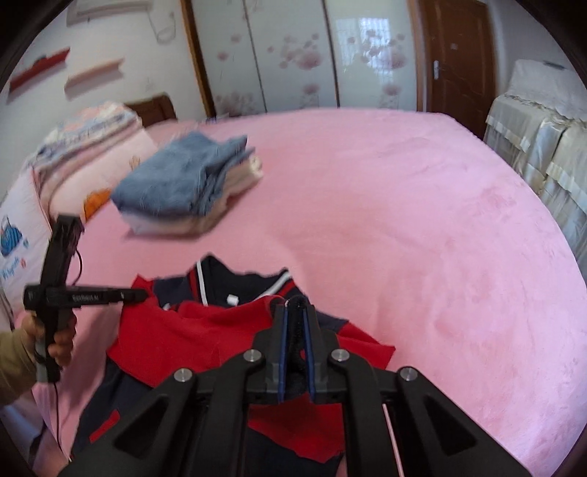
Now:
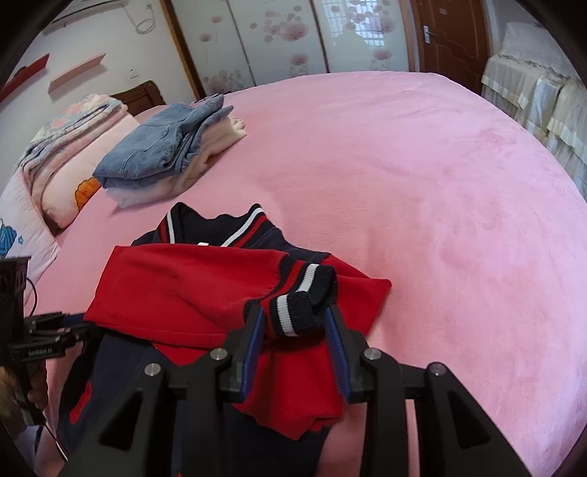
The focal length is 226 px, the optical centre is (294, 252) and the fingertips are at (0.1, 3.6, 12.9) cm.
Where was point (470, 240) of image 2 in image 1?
[460, 312]
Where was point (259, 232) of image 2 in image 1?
[288, 294]
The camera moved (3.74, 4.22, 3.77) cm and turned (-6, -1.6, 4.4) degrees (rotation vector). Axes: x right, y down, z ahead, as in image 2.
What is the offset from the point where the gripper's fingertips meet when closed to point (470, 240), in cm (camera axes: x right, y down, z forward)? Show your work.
Match in image 1: (460, 312)
Lens distortion: too large to triangulate
Depth by eye ≈ 15.9 cm
Right of the camera ≈ 16.1 cm
Down from the camera ≈ -1.1 cm
From the fingertips = (right, down, depth) − fingertips = (16.1, -1.1, 15.9) − (0.1, 3.6, 12.9) = (16.0, -4.7, 3.0) cm
Between the fingers? no
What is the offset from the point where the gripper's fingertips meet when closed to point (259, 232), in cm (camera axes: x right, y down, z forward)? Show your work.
Match in image 1: (288, 294)
Lens distortion: small
Corrected for the turn = (288, 294) rotated by (6, 1.6, -4.4) degrees = (297, 270)
Shift in x = 297 − 259 = 38 px
Pixels from centre = 297 − 294 = 3 px
Depth = (focal length × move right − pixels from centre × move ahead) ÷ shift = (226 × 3.74 − 3 × 3.77) ÷ 38 = (845.24 − 11.31) ÷ 38 = 833.93 ÷ 38 = 21.9 cm
Right of the camera = (x − centre x) × depth ÷ focal length = (259 − 294) × 21.9 ÷ 226 = -3.4 cm
Down from the camera = (y − centre y) × depth ÷ focal length = (232 − 252) × 21.9 ÷ 226 = -1.9 cm
From the fingertips = (right, down, depth) − fingertips = (-3.4, -1.9, 21.9) − (0.1, 3.6, 12.9) = (-3.5, -5.5, 9.0) cm
Between the fingers? no
